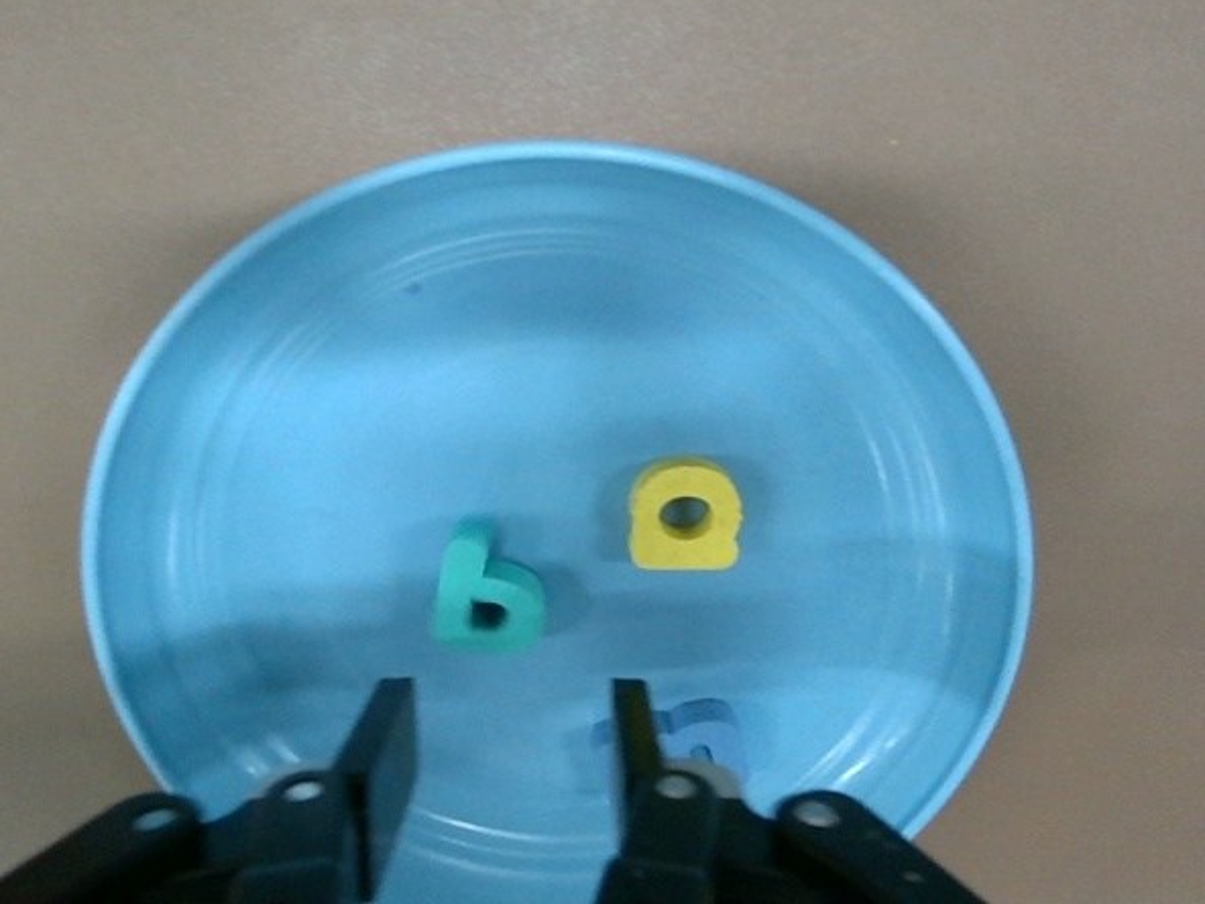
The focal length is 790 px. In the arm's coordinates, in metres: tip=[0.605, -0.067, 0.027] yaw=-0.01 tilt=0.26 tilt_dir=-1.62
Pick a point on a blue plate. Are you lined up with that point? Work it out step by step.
Blue plate: at (513, 332)
Spot straight below the gripper: (518, 643)
Gap right in the picture ≈ 0.001 m
Gap up in the picture ≈ 0.076 m
Picture right, in the arm's axes = (cos(yaw), sin(yaw)) = (cos(-0.01), sin(-0.01)) = (1.000, -0.010)
Picture up, in the arm's axes = (-sin(yaw), cos(yaw)) = (0.010, 1.000)
Move = gap right × picture right + gap up × picture up = 0.001 × (1.000, -0.010) + 0.076 × (0.010, 1.000) = (0.002, 0.076) m
New position = tip + move = (0.605, -0.067) + (0.002, 0.076) = (0.607, 0.009) m
Distance to move = √(0.002² + 0.076²) = 0.076 m
Lined up (within 0.02 m)? 0.076 ≥ 0.02, so no
